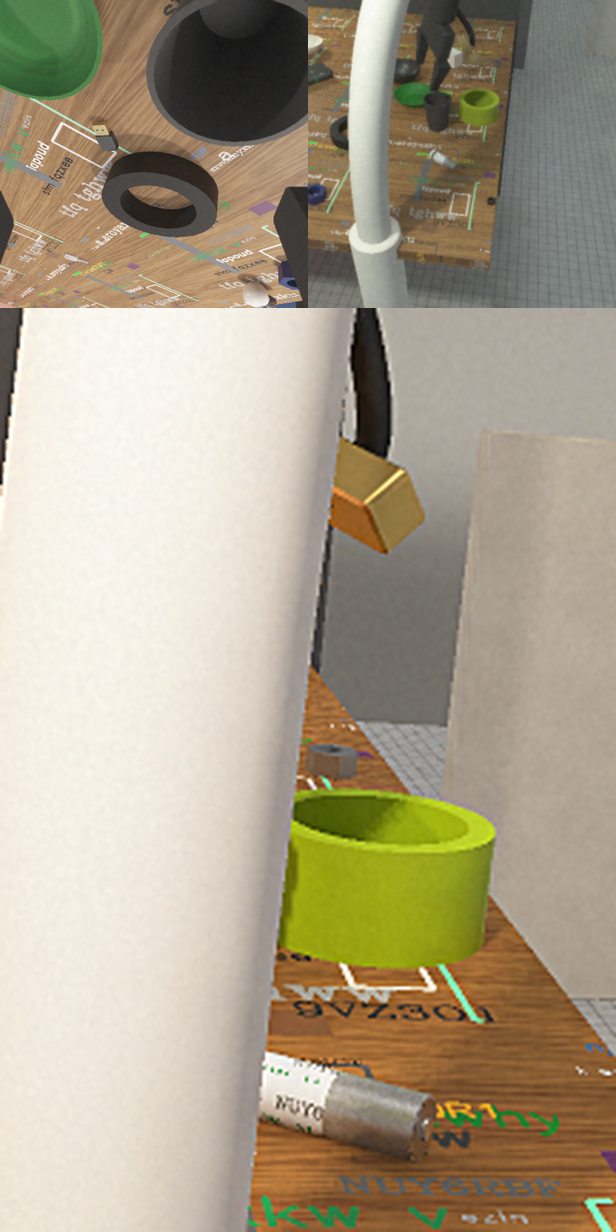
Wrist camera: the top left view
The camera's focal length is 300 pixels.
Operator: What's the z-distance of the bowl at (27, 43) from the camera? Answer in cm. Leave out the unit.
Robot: 20.7
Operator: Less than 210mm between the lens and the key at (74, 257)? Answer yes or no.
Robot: no
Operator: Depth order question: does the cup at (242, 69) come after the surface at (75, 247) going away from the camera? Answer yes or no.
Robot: no
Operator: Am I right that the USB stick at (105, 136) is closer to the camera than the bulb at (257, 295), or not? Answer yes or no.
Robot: yes
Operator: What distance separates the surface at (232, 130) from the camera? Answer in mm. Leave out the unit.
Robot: 139
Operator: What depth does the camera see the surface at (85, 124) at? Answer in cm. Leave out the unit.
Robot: 26.2
